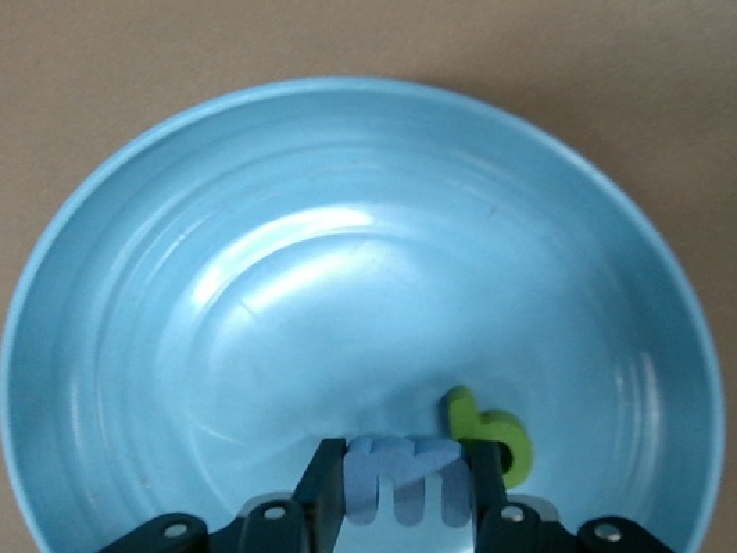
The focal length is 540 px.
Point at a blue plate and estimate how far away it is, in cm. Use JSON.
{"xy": [311, 256], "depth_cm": 16.0}
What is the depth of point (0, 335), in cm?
17.4
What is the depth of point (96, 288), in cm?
15.4
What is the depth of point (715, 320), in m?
0.164
